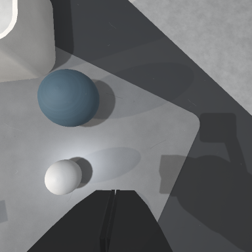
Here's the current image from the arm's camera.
1. Please tell me the depth of pixel (173, 82) as seen from the camera. Answer in cm.
22.4cm.
2. Please tell me the depth of the ball @ (63, 177) as seen from the camera. Answer in cm.
17.5cm.
3. Please tell me the depth of pixel (246, 64) as seen from the camera. Answer in cm.
101.9cm.
4. Please tell me the depth of pixel (194, 23) as seen from the camera. Answer in cm.
108.4cm.
5. Please tell me the depth of pixel (206, 32) as seen from the camera. Answer in cm.
107.0cm.
6. Please tell me the depth of pixel (182, 70) as seen from the camera. Answer in cm.
22.6cm.
7. At what distance from the camera does pixel (84, 24) appear? Answer in cm.
Close to 24.5cm.
